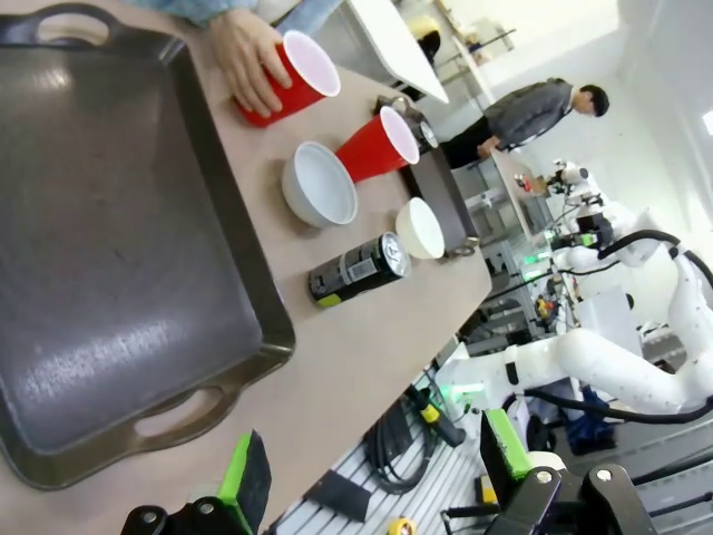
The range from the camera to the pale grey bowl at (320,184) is 0.541 m.
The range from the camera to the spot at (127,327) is 0.290 m.
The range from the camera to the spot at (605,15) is 2.770 m.
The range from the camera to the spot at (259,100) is 0.443 m.
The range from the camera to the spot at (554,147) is 3.274 m.
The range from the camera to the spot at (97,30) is 0.312 m.
